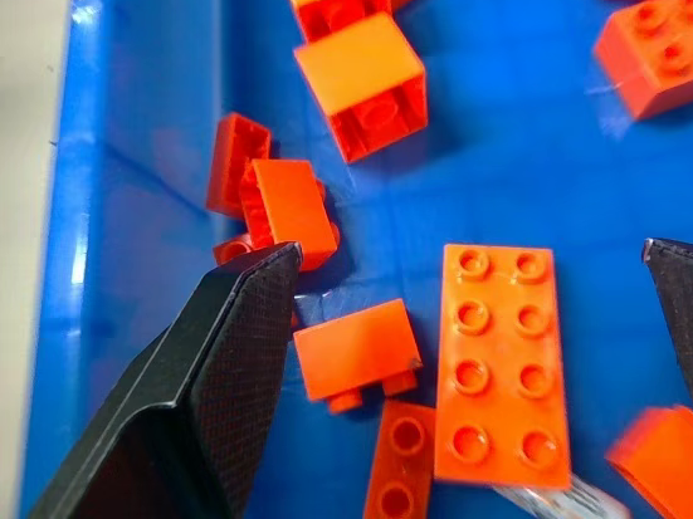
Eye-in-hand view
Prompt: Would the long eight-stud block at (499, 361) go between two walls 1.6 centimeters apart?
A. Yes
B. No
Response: B

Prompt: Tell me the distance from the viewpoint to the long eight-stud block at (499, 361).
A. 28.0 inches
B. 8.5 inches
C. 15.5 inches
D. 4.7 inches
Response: D

